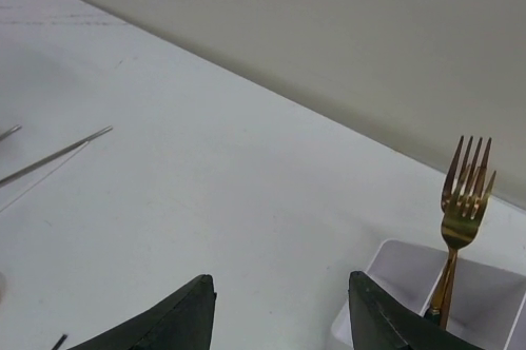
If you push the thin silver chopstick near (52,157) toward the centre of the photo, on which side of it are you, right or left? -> Left
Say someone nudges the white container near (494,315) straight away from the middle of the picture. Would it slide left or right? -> Right
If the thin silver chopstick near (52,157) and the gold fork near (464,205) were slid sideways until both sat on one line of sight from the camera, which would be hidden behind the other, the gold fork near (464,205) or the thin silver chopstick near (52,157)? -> The thin silver chopstick
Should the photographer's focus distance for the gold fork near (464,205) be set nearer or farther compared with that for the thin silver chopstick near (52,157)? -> Nearer
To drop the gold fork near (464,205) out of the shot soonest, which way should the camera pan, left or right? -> Left
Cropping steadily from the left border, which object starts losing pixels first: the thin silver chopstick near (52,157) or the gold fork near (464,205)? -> The thin silver chopstick
